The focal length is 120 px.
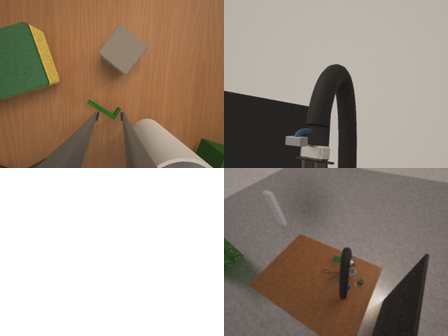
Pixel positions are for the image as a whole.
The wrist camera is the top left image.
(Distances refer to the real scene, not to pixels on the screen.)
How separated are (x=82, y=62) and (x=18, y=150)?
165mm

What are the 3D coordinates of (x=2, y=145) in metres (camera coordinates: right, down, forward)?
(-0.164, 0.092, 0.183)

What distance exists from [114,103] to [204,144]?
149 mm

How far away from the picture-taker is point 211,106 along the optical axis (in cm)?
17.5

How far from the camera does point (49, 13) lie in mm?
160

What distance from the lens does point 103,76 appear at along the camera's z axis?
0.170m

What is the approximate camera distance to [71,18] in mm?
161

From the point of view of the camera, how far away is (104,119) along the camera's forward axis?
0.178 m

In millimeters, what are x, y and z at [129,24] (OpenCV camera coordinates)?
(24, -80, 161)

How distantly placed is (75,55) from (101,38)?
0.042m

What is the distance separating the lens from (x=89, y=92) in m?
0.173

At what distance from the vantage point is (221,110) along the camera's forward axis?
0.575 feet

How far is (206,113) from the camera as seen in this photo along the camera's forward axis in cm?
17.6

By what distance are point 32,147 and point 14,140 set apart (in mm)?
29

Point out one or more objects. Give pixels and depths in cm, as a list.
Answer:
- hex key (104,110): 17.1 cm
- cube (122,49): 12.7 cm
- sponge (7,64): 13.4 cm
- cup (166,147): 10.0 cm
- block (221,156): 14.7 cm
